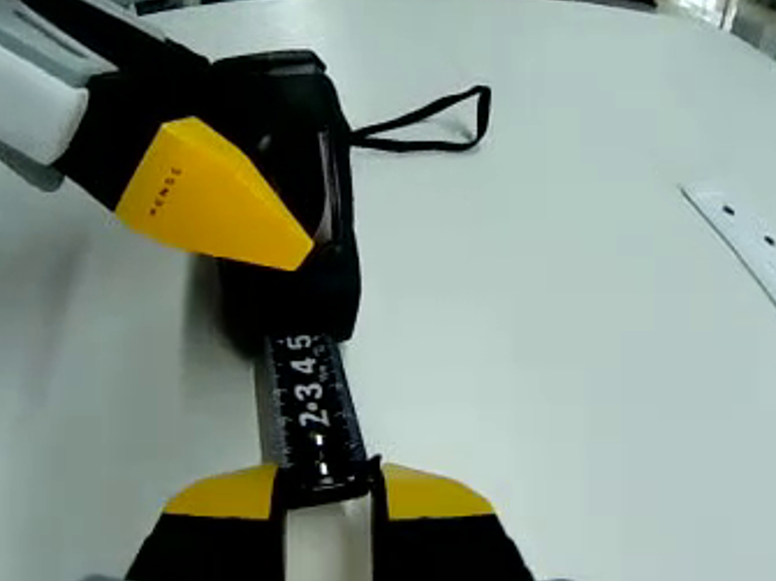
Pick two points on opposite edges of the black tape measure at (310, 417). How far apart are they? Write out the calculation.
Physical size: about 2.5 cm
Edge pixels: (264, 430), (354, 406)
Size in the image = sqrt((354 - 264)^2 + (430 - 406)^2) = 93 px
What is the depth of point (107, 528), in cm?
11.7
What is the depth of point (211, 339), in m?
0.173
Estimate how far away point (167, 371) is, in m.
0.162
